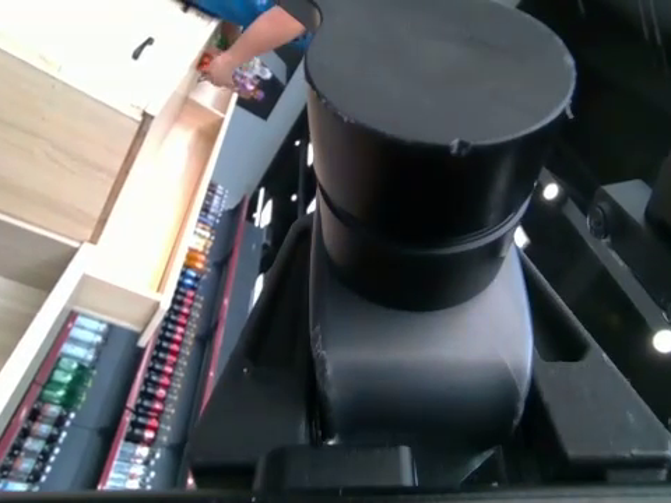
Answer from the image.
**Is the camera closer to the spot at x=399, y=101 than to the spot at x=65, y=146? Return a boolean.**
true

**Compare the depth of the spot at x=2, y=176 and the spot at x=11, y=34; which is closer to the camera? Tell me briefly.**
The spot at x=11, y=34.

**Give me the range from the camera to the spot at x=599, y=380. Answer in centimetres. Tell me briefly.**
Roughly 7.5 cm.

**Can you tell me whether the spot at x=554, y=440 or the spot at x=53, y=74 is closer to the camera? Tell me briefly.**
The spot at x=554, y=440 is nearer the lens.

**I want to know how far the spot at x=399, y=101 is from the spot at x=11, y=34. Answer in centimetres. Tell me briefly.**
approx 89.5 cm

